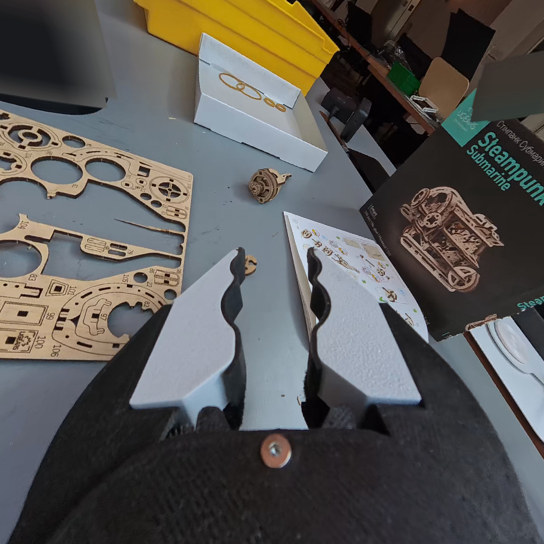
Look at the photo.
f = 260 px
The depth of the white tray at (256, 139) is 12.2 inches.
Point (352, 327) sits 3.3 inches from the camera.
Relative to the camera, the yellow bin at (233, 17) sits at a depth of 14.0 inches.
